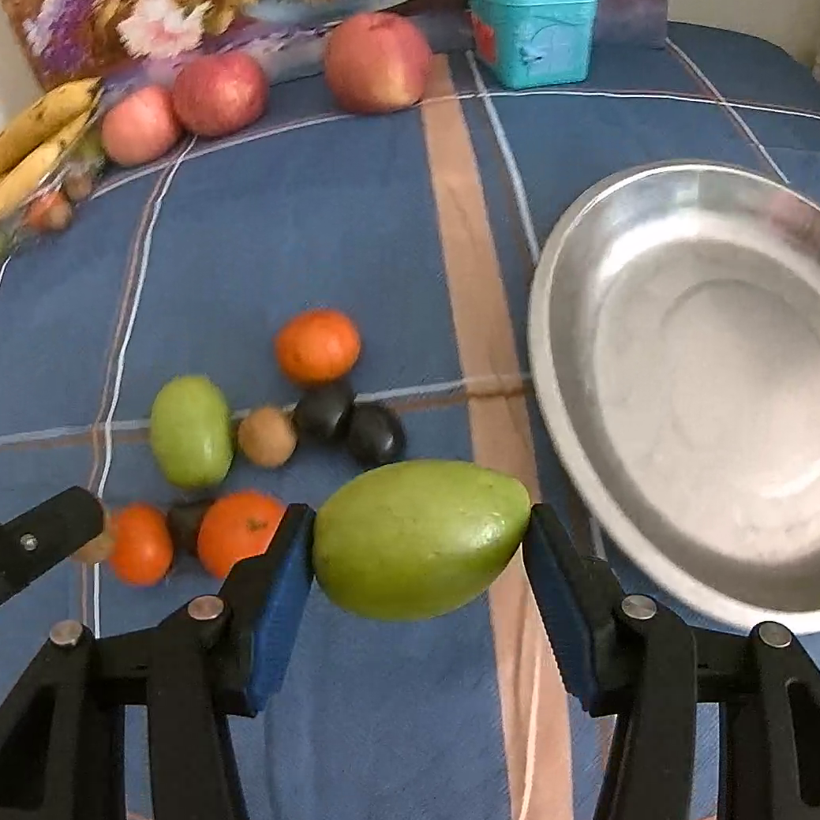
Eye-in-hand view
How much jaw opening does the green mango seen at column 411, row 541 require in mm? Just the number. 47
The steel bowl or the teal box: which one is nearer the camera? steel bowl
